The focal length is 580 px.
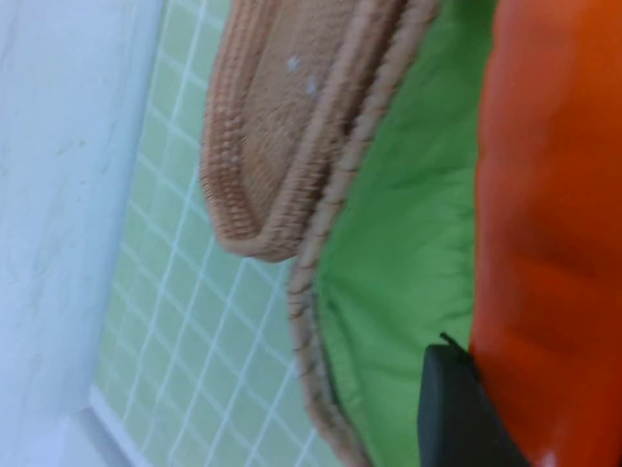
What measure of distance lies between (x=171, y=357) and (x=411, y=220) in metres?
0.357

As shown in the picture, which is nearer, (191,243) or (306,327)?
(306,327)

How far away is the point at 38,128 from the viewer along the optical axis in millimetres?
480

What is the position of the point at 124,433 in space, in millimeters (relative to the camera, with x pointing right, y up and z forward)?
(-197, -212, 619)

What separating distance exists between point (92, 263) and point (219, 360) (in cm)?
20.2

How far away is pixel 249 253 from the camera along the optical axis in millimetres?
280

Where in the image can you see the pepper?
(571,194)

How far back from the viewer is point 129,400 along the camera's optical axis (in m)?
0.604

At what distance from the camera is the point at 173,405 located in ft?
1.775

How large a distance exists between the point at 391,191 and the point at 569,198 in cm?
15.3

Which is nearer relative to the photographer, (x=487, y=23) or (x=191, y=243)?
(x=487, y=23)

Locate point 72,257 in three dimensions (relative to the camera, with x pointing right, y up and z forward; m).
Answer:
(-0.235, -0.023, 0.578)

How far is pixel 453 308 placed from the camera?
10.04 inches

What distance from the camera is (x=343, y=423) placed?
0.229 m

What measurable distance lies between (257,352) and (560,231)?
0.384 metres

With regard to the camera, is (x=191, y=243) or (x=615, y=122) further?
(x=191, y=243)

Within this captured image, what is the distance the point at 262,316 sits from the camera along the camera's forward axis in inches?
17.27

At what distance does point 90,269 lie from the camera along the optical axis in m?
0.602
